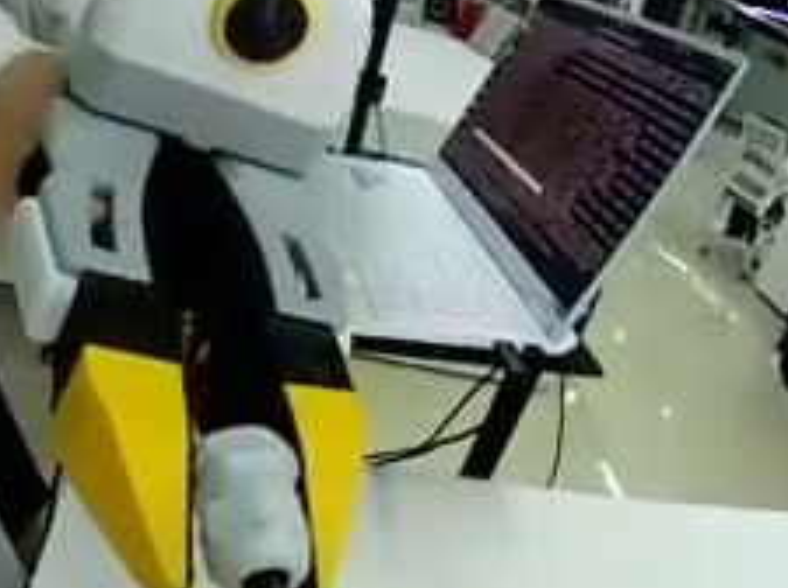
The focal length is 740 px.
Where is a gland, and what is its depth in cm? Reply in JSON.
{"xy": [243, 495], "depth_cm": 13.1}
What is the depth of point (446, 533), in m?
0.535
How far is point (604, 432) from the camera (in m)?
2.223
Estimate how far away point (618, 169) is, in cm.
50.8
